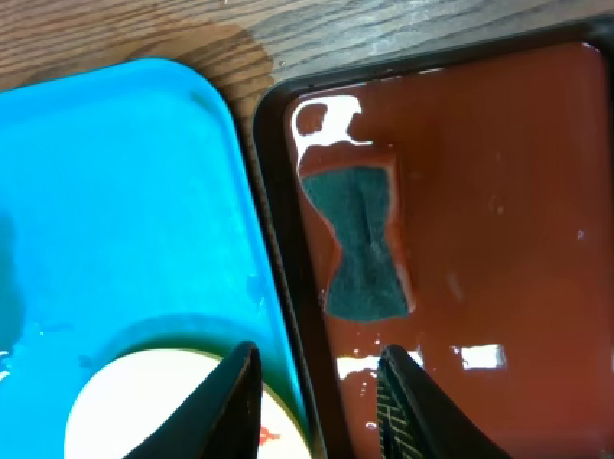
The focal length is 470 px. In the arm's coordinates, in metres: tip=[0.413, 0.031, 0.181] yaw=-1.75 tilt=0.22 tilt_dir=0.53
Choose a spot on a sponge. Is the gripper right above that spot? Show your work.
Sponge: at (351, 191)
Going straight down, the gripper lands at: (361, 188)
Gap right in the image ≈ -0.005 m
Gap up in the image ≈ -0.002 m
Image right, in the arm's axes = (cos(yaw), sin(yaw)) = (cos(-1.75), sin(-1.75)) = (-0.178, -0.984)
Image up, in the arm's axes = (-sin(yaw), cos(yaw)) = (0.984, -0.178)
Move = gap right × image right + gap up × image up = -0.005 × (-0.178, -0.984) + (-0.002) × (0.984, -0.178) = (-0.001, 0.005) m
Target = tip + move = (0.413, 0.031) + (-0.001, 0.005) = (0.412, 0.036) m
Distance to move = √((-0.001)² + 0.005²) = 0.005 m
Lined up (within 0.02 m)? 0.005 < 0.02, so yes
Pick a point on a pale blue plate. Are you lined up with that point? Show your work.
Pale blue plate: at (62, 250)
Going straight down, the gripper lands at: (361, 188)
Gap right in the image ≈ -0.204 m
Gap up in the image ≈ -0.060 m
Image right, in the arm's axes = (cos(yaw), sin(yaw)) = (cos(-1.75), sin(-1.75)) = (-0.178, -0.984)
Image up, in the arm's axes = (-sin(yaw), cos(yaw)) = (0.984, -0.178)
Move = gap right × image right + gap up × image up = -0.204 × (-0.178, -0.984) + (-0.060) × (0.984, -0.178) = (-0.023, 0.211) m
Target = tip + move = (0.413, 0.031) + (-0.023, 0.211) = (0.390, 0.242) m
Distance to move = √((-0.023)² + 0.211²) = 0.212 m
Lined up (within 0.02 m)? 0.212 ≥ 0.02, so no
